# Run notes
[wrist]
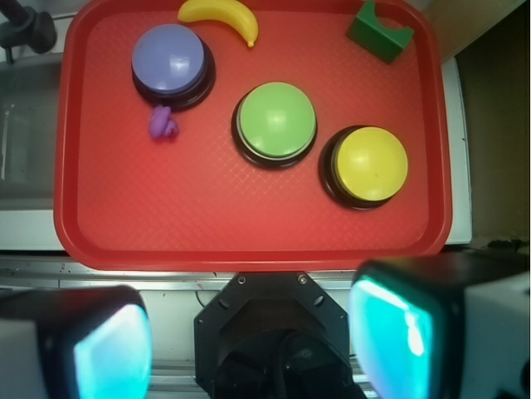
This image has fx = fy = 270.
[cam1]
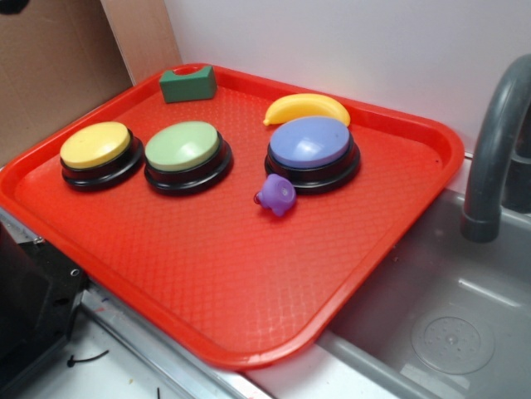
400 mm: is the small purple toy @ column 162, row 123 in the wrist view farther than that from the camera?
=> nope
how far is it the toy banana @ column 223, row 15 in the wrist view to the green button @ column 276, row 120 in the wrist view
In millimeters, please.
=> 134
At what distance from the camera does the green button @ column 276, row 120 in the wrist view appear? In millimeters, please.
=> 254
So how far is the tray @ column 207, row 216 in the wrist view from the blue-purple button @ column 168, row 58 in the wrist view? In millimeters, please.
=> 158
